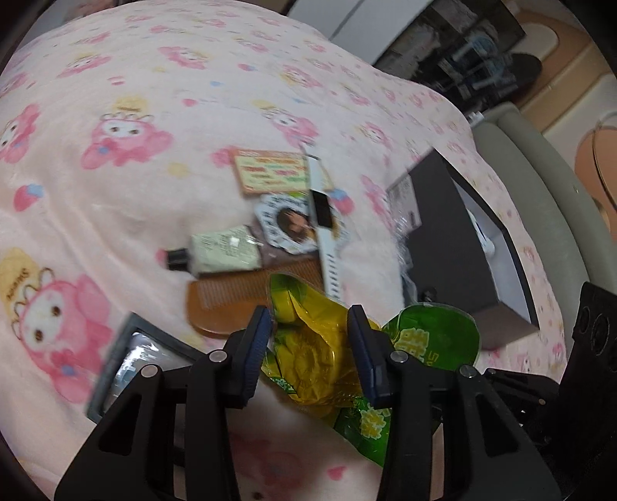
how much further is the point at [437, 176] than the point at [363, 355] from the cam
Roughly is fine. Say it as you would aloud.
eighteen centimetres

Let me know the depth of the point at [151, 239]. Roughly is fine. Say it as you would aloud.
fourteen centimetres

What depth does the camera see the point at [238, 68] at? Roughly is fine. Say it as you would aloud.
twenty-nine centimetres

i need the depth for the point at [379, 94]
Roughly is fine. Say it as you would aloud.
sixty-six centimetres

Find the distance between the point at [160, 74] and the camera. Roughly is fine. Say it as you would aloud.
nineteen centimetres

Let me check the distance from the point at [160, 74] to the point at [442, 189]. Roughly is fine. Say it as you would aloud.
thirty-eight centimetres

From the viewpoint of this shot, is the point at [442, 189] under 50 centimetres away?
yes

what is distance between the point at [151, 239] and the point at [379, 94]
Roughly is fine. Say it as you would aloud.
eighty-three centimetres

